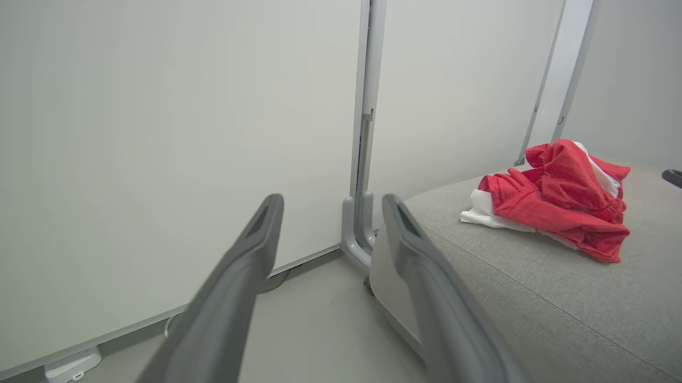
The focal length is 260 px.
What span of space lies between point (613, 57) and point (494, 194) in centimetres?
100.1

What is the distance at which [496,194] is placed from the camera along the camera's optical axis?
423 mm

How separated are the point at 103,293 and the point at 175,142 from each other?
0.337 metres

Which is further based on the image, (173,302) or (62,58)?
(173,302)

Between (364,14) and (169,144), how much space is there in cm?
52.4

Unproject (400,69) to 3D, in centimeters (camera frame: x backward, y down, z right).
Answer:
(-73.1, -32.4, 17.1)

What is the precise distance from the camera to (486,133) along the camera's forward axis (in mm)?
1122

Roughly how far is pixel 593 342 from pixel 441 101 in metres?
0.762

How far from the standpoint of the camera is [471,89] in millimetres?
949

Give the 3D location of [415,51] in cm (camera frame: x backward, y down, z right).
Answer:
(-73.8, -38.2, 21.4)

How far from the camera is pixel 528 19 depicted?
0.997m

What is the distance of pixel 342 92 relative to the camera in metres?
0.654

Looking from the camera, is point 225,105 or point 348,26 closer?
point 225,105

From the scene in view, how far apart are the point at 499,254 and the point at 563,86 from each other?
3.635ft

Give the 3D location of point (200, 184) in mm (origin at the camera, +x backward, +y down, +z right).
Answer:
(-535, 2, -291)

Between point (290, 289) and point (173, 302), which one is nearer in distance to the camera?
point (173, 302)

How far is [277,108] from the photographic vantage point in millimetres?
574

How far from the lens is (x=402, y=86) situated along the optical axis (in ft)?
2.483

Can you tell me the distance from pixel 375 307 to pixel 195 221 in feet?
1.668

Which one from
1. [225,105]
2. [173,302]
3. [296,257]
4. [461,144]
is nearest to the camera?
[225,105]

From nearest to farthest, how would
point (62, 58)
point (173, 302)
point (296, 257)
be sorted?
1. point (62, 58)
2. point (173, 302)
3. point (296, 257)

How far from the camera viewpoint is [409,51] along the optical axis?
725 millimetres

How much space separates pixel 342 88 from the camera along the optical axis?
2.133 feet
